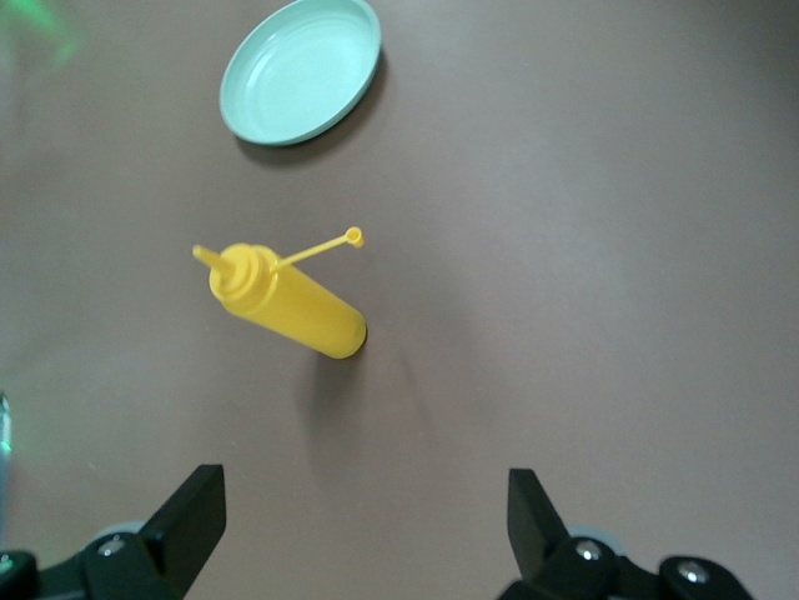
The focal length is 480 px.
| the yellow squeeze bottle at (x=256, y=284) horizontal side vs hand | left |
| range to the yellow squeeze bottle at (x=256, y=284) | 11 in |
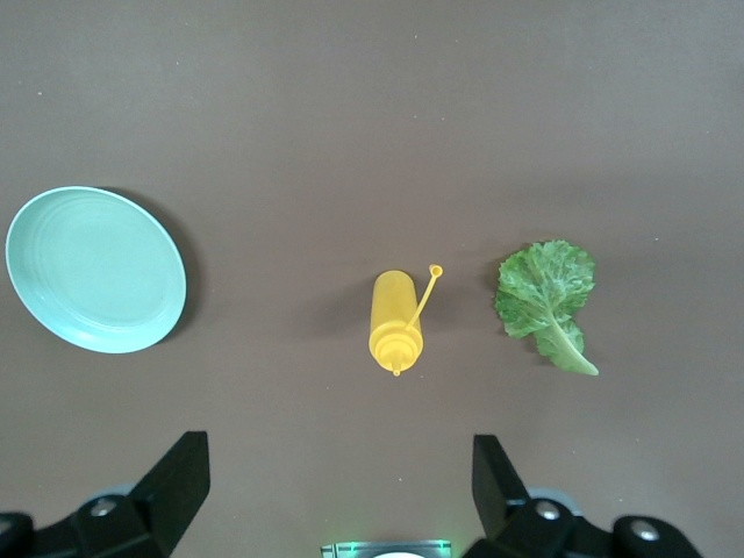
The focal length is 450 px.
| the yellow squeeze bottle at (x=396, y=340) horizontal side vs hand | right |
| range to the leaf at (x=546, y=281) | 20 in |
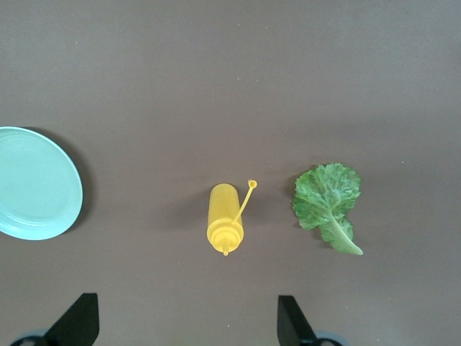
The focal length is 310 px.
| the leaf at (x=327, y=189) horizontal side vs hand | right |
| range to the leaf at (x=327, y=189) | 20 in |
